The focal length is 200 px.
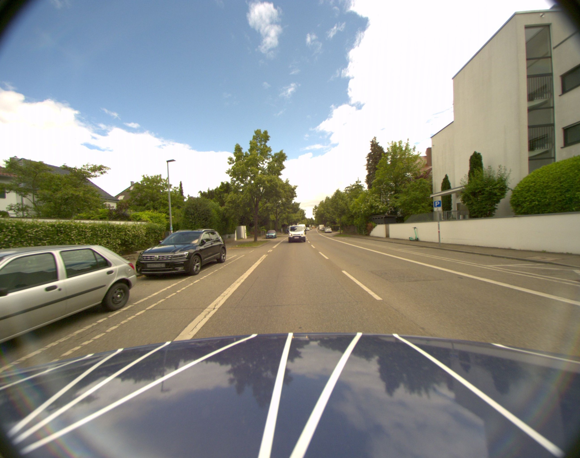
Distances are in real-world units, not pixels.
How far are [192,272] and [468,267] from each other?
10.2 metres

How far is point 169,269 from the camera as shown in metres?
6.42

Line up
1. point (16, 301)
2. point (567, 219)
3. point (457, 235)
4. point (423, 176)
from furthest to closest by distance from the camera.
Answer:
point (423, 176), point (457, 235), point (567, 219), point (16, 301)

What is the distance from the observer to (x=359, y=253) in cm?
1299

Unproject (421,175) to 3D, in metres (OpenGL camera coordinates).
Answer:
(17.47, 7.48, -27.38)

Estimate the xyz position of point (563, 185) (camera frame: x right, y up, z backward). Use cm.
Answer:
(1159, 197, -868)

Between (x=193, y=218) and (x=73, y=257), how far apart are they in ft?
46.6

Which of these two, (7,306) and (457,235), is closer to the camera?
(7,306)

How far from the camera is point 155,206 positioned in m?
35.8

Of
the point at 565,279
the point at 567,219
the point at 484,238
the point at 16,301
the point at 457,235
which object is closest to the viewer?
the point at 16,301

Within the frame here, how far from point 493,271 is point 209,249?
34.6 ft

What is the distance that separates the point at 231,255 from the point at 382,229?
18.5m

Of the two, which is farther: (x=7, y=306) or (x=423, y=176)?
(x=423, y=176)

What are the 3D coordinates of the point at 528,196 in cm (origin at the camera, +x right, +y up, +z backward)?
(1148, 170, -987)

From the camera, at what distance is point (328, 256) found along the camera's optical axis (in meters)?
11.8

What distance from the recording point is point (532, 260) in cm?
818

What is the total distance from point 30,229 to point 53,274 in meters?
5.27

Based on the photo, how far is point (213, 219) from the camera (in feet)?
63.8

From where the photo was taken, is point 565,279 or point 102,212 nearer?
point 565,279

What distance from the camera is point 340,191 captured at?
118 ft

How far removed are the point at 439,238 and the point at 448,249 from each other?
2.79 m

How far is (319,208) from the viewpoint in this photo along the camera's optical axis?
6539 centimetres

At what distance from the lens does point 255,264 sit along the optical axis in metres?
9.96
